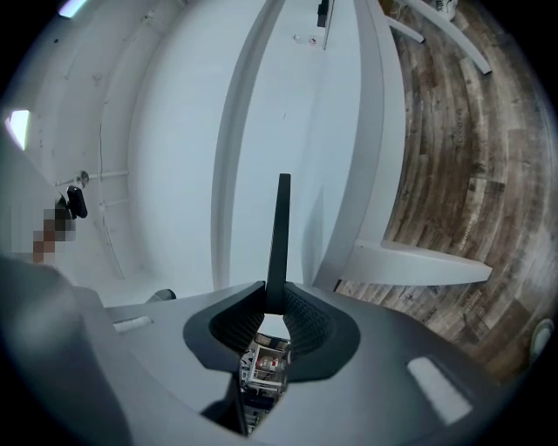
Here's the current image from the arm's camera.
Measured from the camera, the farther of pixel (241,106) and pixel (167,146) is pixel (167,146).
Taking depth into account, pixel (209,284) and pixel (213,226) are 847 millimeters apart.
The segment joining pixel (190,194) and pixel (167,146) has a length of 600 millimeters.
